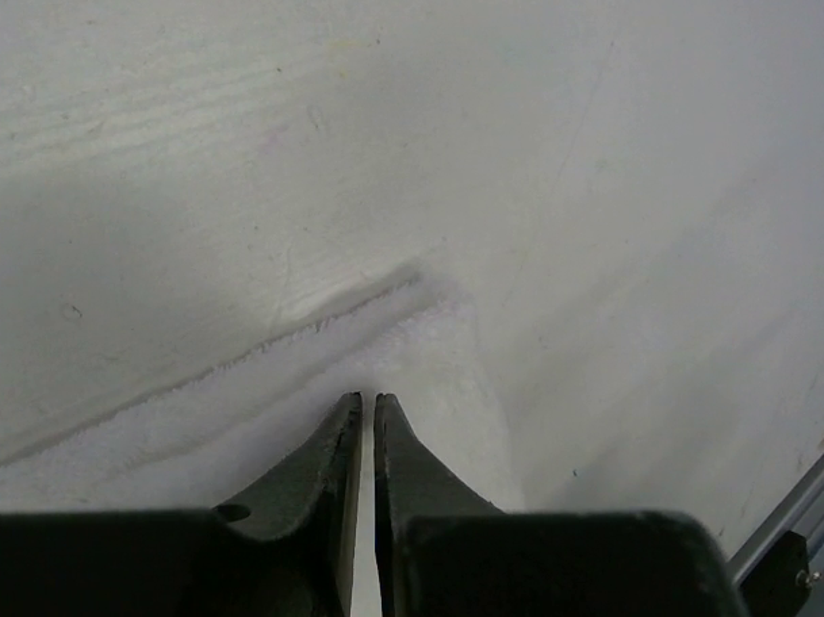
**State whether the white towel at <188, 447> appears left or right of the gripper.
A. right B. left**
B

